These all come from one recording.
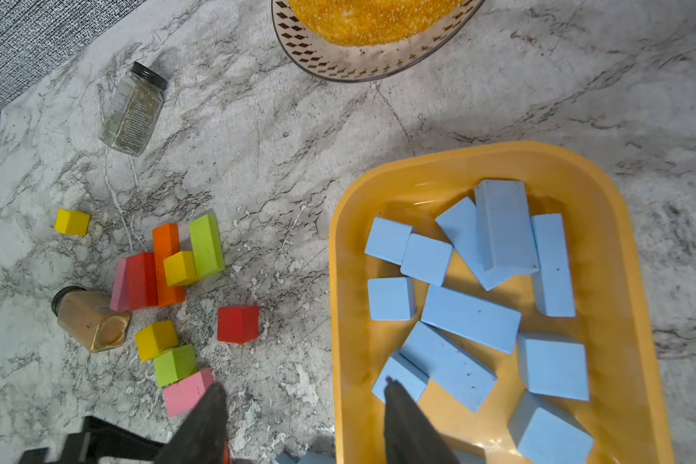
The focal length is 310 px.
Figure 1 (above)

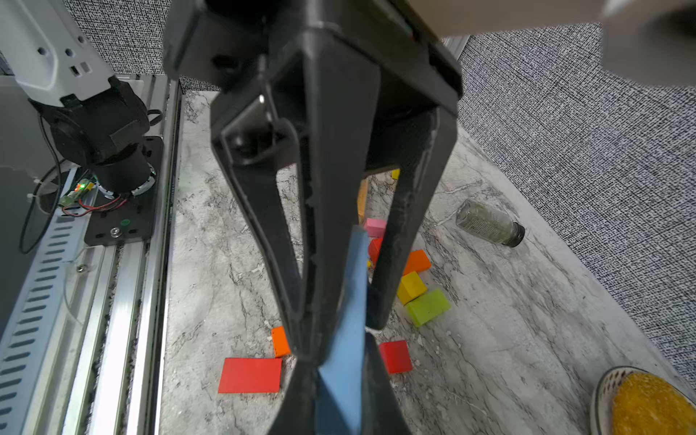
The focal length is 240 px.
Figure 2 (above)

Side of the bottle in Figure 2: right.
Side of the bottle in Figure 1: left.
